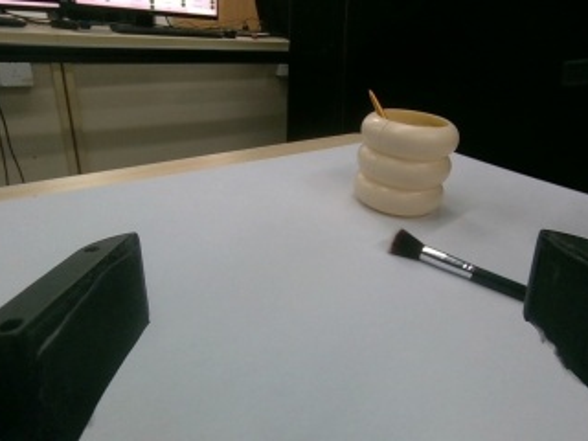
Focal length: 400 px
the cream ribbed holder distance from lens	0.389m.
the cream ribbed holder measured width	0.093m.
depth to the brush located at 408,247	0.356m.
